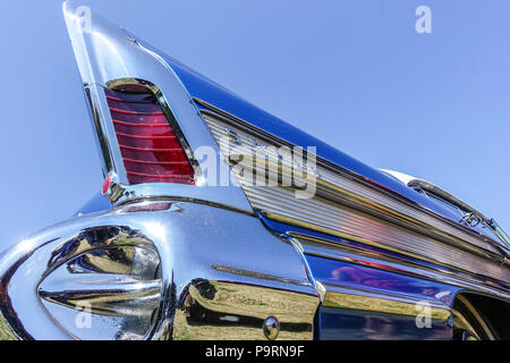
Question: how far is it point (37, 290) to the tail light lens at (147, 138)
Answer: 32.3 cm

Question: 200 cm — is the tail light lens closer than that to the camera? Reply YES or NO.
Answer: YES

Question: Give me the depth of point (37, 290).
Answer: 97.2 cm

